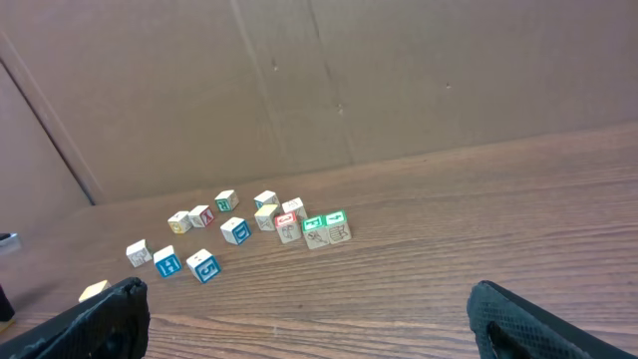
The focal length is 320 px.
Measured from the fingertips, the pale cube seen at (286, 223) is 37 centimetres away.
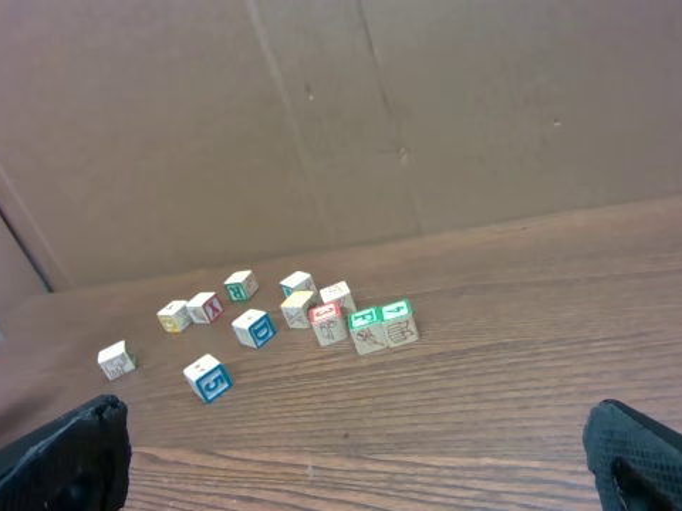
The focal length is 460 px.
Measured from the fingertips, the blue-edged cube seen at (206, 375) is 39 centimetres away.
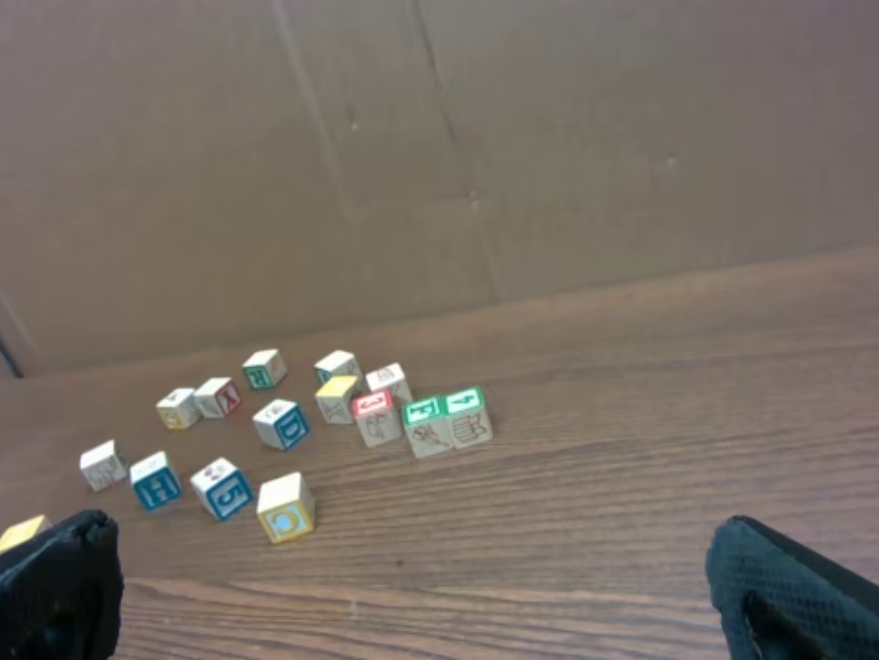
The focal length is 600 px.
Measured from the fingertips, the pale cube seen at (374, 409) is 37 centimetres away.
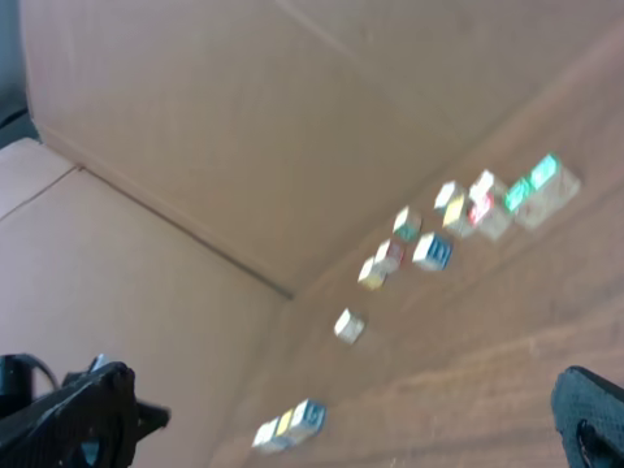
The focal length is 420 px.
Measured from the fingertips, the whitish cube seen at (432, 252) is 42 centimetres away.
